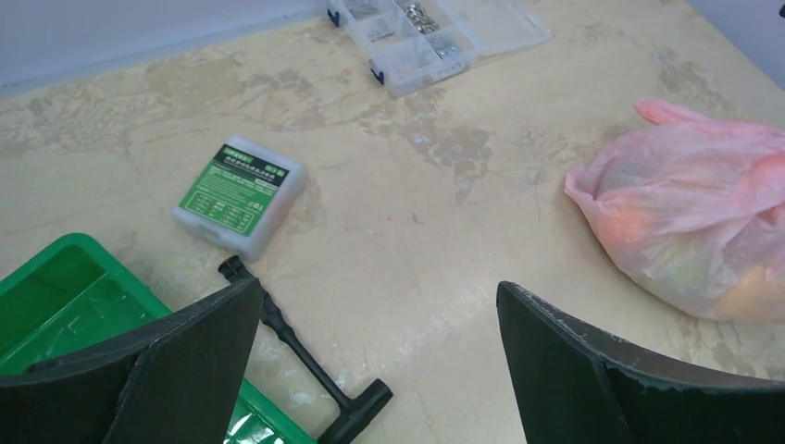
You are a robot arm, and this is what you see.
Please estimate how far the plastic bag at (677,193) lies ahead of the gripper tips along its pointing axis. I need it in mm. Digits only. 190
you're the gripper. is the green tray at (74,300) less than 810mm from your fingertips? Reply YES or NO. YES
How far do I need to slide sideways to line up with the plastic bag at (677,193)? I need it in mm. right by 273
